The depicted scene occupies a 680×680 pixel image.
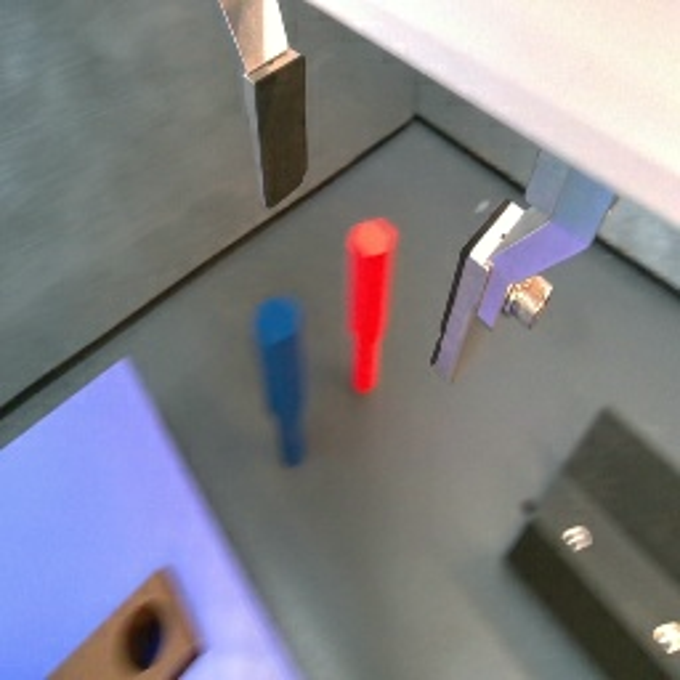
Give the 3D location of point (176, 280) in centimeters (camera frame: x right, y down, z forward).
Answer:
(-12.7, -3.9, 33.9)

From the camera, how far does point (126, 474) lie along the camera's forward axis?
208mm

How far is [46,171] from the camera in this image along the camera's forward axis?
29.2 centimetres

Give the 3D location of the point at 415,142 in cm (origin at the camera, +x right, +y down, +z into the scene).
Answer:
(9.0, -16.1, 44.4)

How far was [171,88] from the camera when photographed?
0.331 m

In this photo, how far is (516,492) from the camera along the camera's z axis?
0.257 m

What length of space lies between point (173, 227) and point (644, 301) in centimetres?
38.2

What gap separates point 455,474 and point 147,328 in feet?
0.798

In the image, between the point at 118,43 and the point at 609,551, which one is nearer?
the point at 609,551

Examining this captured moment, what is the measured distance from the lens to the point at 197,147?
0.343m

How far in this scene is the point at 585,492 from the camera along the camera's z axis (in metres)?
0.248

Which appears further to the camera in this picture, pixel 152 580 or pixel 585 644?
pixel 585 644

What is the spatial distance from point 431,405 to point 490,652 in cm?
11.6

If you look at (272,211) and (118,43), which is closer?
(118,43)

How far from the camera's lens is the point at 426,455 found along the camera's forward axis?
27.0 cm

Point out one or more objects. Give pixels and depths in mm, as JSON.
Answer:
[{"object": "red peg", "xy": [370, 301], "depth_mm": 234}, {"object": "purple slab", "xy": [107, 521], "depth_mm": 197}, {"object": "fixture", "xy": [609, 545], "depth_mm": 235}, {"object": "board", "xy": [150, 636], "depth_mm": 184}]

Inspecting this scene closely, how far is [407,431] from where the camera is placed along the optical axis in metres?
0.279

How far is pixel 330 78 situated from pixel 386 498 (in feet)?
0.993
